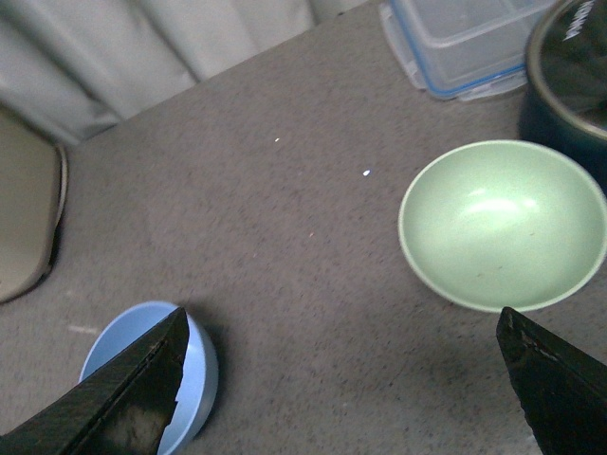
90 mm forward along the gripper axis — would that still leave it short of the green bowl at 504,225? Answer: yes
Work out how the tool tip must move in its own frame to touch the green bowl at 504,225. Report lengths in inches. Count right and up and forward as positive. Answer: [6.0, -3.1, 7.5]
